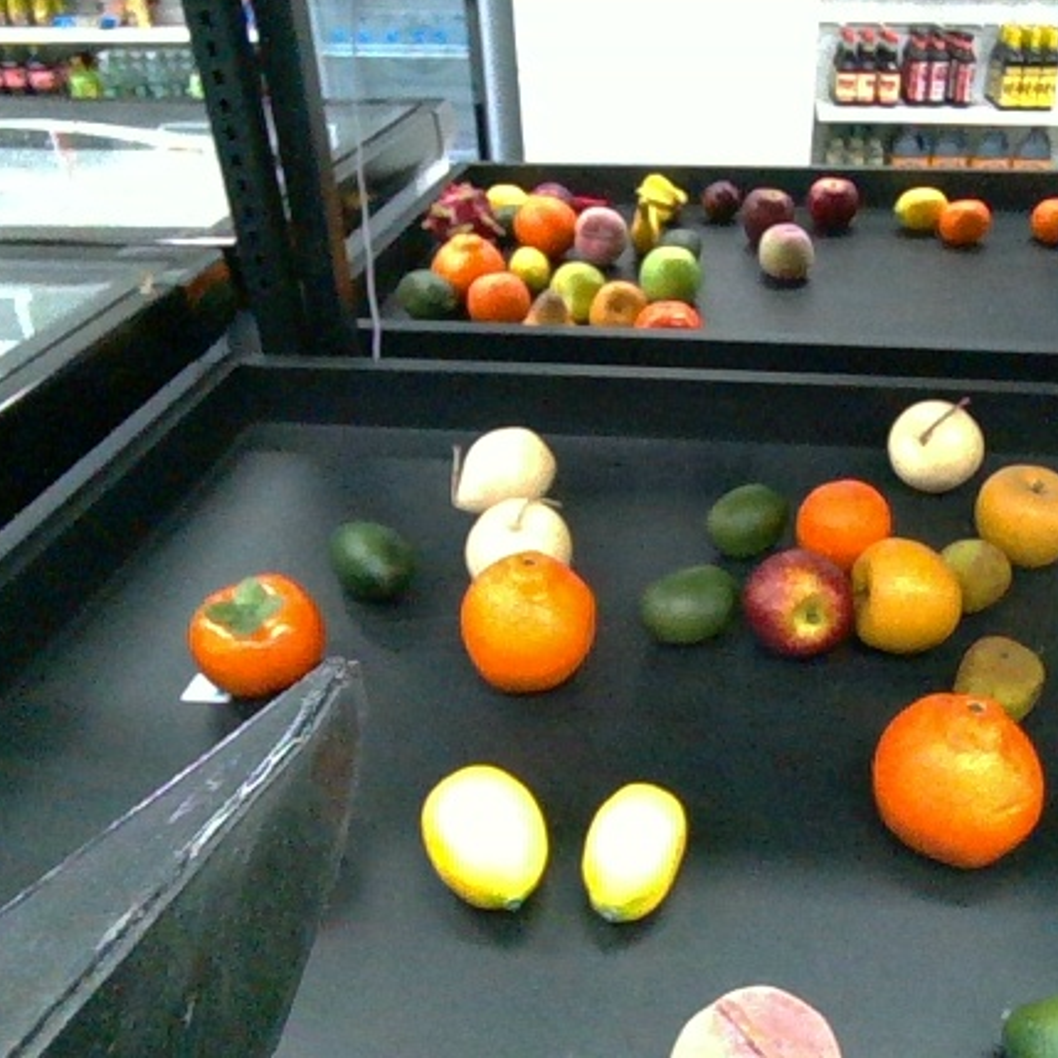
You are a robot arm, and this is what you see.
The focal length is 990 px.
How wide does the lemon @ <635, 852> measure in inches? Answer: about 2.3 in
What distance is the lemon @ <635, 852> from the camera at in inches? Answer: about 21.7 in
